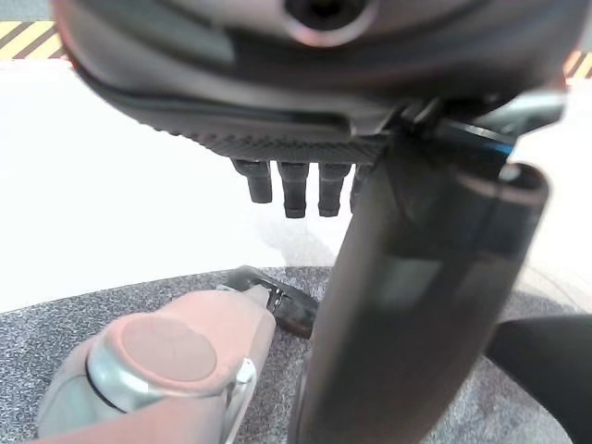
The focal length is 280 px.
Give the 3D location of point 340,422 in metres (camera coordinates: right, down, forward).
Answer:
(0.008, 0.049, 0.073)

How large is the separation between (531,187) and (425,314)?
3.0cm

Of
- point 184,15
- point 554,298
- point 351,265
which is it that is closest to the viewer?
point 184,15

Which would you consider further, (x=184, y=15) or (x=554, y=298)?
(x=554, y=298)

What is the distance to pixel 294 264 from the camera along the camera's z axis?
1.684 ft

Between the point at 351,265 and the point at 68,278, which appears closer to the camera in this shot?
the point at 351,265

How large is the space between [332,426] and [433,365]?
0.109 ft

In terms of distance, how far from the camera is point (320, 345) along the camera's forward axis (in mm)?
73

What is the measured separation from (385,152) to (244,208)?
46.8 centimetres

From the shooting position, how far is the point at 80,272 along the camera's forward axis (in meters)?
0.456

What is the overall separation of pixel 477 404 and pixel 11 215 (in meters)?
0.882

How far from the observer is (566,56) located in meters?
0.046

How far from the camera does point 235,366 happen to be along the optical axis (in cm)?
19.0

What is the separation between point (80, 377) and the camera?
140 mm

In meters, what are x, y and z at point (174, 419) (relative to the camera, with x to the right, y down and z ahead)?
(-0.064, 0.088, 0.132)

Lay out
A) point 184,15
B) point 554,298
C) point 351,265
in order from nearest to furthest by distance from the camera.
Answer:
point 184,15 → point 351,265 → point 554,298

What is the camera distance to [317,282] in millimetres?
516

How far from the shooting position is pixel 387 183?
58mm

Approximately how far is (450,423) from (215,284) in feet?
1.649

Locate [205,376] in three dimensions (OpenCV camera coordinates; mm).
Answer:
(-59, 81, 159)

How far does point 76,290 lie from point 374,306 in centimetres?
55.9

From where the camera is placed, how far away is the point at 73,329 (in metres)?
0.445

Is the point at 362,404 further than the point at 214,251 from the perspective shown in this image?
No
